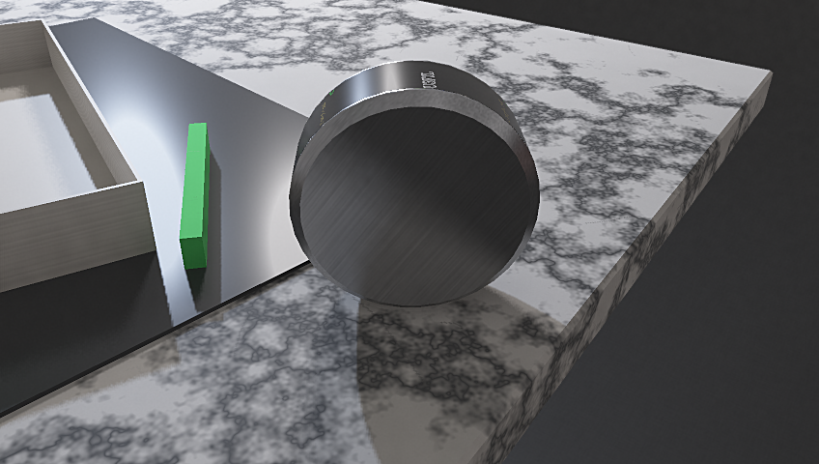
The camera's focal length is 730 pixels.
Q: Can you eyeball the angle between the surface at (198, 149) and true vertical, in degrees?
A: 90
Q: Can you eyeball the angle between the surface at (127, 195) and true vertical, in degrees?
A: 0
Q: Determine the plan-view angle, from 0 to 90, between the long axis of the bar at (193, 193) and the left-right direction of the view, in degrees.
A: 78
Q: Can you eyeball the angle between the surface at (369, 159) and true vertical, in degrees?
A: 0
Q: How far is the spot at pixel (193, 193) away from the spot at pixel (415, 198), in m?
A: 0.114
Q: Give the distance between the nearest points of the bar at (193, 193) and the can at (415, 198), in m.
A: 0.042
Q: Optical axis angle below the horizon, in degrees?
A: 32
